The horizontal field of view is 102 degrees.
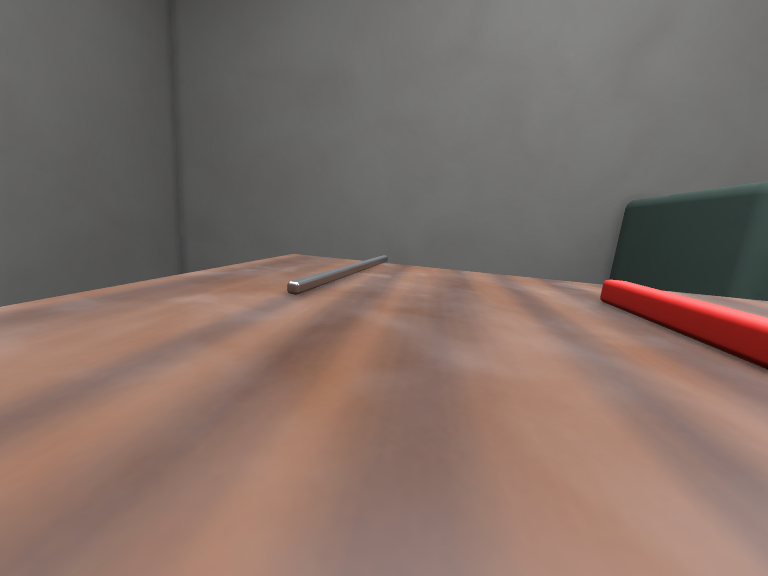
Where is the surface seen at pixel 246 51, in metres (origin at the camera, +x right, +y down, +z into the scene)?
(-0.615, -1.058, 1.395)

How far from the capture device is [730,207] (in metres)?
0.85

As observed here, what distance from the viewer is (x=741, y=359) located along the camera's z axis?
104 mm

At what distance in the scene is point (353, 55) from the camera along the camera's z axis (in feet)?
4.39

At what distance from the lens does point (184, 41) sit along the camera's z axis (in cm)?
142.2

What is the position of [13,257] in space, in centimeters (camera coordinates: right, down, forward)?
(-114.1, -9.4, 96.0)

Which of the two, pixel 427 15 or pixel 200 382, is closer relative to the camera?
pixel 200 382

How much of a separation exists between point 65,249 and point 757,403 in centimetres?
159.2

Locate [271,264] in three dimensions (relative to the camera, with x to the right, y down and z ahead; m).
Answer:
(-0.080, -0.017, 0.222)

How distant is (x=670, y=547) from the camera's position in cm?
3.6

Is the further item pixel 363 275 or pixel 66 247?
pixel 66 247

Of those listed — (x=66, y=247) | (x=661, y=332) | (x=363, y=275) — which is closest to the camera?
(x=661, y=332)

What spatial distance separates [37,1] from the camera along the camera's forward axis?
0.95 metres

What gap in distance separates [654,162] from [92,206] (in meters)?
2.20

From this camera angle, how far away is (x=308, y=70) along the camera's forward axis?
1375mm

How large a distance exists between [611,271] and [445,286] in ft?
4.93

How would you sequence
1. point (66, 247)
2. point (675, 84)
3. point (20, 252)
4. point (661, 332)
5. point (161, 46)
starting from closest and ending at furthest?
point (661, 332) < point (20, 252) < point (66, 247) < point (675, 84) < point (161, 46)

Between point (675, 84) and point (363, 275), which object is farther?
point (675, 84)

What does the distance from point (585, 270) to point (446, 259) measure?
0.60m

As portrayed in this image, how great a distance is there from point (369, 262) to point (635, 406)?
7.54 inches

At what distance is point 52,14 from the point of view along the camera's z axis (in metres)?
0.99

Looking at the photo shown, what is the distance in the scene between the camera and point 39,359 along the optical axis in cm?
6.6

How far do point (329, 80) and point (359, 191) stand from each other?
0.49 meters
